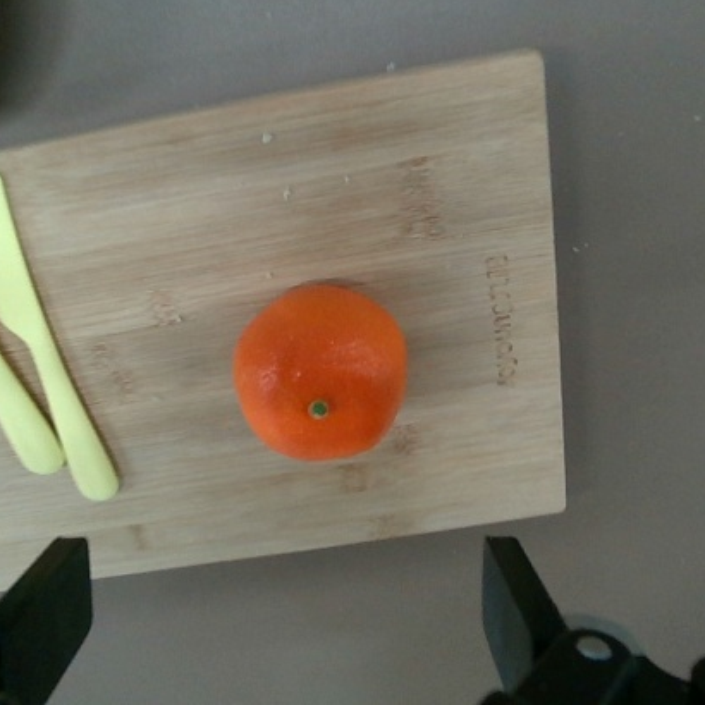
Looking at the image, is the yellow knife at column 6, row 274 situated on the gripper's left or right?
left
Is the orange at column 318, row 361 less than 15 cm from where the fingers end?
Yes.
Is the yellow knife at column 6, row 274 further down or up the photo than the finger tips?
Up.
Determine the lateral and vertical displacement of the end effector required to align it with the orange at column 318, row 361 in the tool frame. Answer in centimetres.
right by 0.6, up by 2.9
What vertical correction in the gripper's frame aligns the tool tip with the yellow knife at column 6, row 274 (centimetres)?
up by 6.2
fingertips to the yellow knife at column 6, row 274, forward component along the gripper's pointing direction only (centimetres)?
13.7
